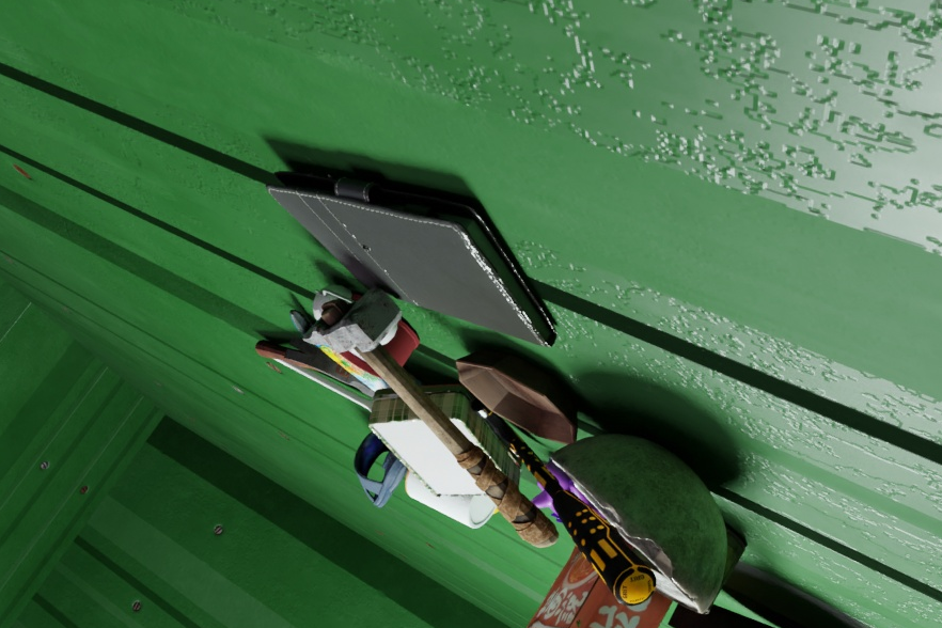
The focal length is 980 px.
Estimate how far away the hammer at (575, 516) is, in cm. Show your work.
Edge pixels: (473, 406), (650, 599)
True span across the view ~ 24.3 cm
Span in the image = sqrt((650 - 473)**2 + (599 - 406)**2) = 262 px
Depth = focal length * true span / span in the image = 980 * 24.3 / 262 = 90.9 cm
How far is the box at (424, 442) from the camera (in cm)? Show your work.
Edge pixels: (381, 394), (479, 492)
True span across the view ~ 15.8 cm
Span in the image = sqrt((479 - 381)**2 + (492 - 394)**2) = 139 px
Depth = focal length * true span / span in the image = 980 * 15.8 / 139 = 111.4 cm
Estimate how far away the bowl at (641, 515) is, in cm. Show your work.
Edge pixels: (567, 444), (707, 611)
True span across the view ~ 18.4 cm
Span in the image = sqrt((707 - 567)**2 + (611 - 444)**2) = 218 px
Depth = focal length * true span / span in the image = 980 * 18.4 / 218 = 82.7 cm
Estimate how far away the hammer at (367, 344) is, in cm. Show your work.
Edge pixels: (319, 314), (558, 533)
True span across the view ~ 30.1 cm
Span in the image = sqrt((558 - 319)**2 + (533 - 314)**2) = 324 px
Depth = focal length * true span / span in the image = 980 * 30.1 / 324 = 91.0 cm
